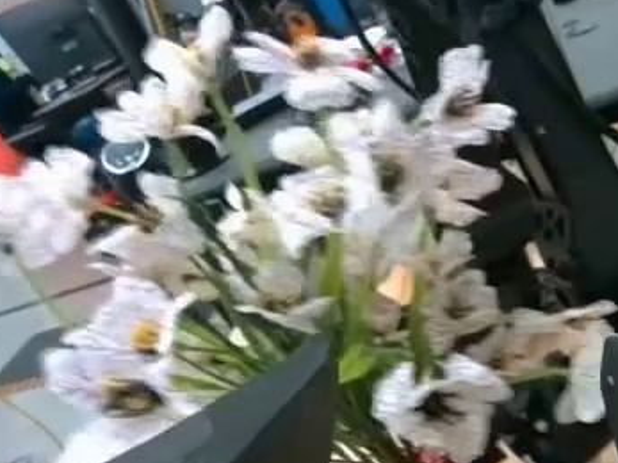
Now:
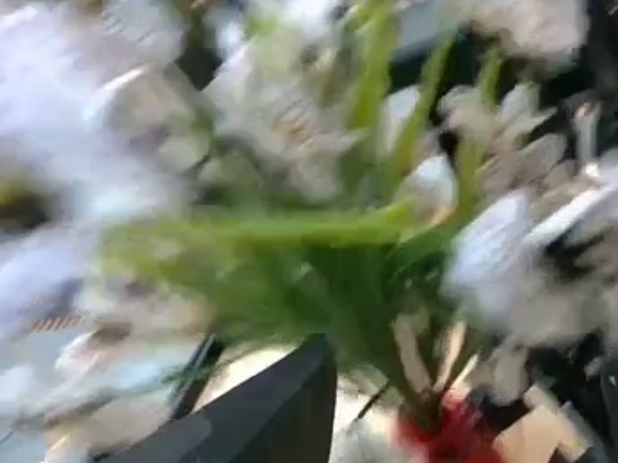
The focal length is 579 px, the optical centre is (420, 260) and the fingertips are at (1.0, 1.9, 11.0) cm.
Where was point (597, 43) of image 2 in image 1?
[530, 157]
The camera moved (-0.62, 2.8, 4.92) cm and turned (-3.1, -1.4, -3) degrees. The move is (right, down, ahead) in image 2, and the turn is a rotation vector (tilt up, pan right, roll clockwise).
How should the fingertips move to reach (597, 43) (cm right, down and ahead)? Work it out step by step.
In image 1: (530, 157)
Lens distortion: small
Without the rotation = (530, 157) rotated by (3.1, 1.4, 3) degrees = (552, 130)
Disparity in y = 130 − 43 = 87 px
Pixels from centre = 130 − 260 = -130 px
Depth = (focal length × move down − pixels from centre × move ahead) / disparity = (579 × 2.8 − (-130) × 4.92) / 87 = (1621.2 − (-639.6)) / 87 = 2260.8 / 87 = 26.0 cm
Right of the camera = (x − centre x) × depth / focal length = (597 − 420) × 26.0 / 579 = 7.9 cm
Down from the camera = (y − centre y) × depth / focal length = (43 − 260) × 26.0 / 579 = -9.7 cm
Offset = (right, down, depth) − fingertips = (7.9, -9.7, 26.0) − (1.0, 1.9, 11.0) = (6.9, -11.6, 15.0) cm
Is that point where the fingertips would close? no
